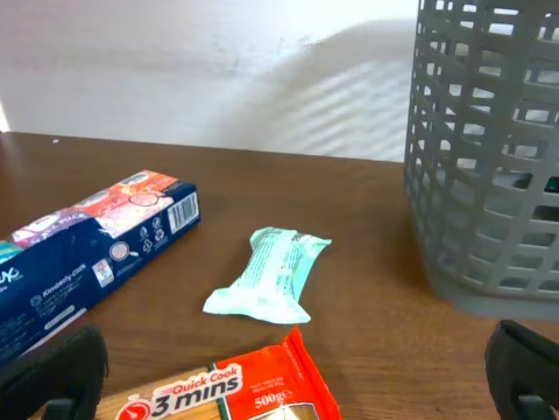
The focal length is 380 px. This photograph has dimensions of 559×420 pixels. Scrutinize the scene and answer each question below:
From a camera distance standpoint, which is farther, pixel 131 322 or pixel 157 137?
pixel 157 137

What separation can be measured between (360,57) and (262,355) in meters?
0.43

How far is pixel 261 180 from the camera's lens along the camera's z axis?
0.54m

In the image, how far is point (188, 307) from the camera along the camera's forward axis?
0.33m

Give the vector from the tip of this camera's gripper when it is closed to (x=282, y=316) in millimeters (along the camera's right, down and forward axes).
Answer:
(-3, 50, 204)

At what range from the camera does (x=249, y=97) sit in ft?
1.89

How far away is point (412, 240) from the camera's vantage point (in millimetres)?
417

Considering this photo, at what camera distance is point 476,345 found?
295 mm

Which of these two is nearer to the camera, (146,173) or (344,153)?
(146,173)

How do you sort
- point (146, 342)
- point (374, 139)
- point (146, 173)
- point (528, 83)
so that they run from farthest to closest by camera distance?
1. point (374, 139)
2. point (146, 173)
3. point (146, 342)
4. point (528, 83)

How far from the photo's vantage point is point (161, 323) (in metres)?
0.32

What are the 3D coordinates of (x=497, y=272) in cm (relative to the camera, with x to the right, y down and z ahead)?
(16.9, 4.8, 28.1)

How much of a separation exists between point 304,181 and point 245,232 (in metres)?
0.15

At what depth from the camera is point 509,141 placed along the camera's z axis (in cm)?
22.8

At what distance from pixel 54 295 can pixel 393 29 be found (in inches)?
19.35

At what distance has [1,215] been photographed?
0.45 metres

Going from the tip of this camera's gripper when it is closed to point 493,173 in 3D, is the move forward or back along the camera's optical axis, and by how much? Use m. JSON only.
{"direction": "forward", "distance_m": 0.144}

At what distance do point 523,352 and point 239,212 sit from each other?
39.7 cm

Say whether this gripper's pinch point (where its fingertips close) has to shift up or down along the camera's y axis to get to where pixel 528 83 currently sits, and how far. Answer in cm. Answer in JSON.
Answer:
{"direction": "up", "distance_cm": 10.5}

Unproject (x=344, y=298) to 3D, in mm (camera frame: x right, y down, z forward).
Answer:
(59, 80, 341)

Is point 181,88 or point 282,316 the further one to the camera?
point 181,88

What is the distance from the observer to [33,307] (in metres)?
0.28

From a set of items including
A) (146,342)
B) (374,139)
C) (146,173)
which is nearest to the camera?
(146,342)

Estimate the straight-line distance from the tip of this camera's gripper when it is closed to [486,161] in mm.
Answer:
206

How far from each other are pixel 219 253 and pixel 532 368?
0.34 meters

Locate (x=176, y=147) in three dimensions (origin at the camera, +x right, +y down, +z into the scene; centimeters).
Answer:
(-16.7, -10.2, 63.0)

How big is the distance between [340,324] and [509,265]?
14.0cm
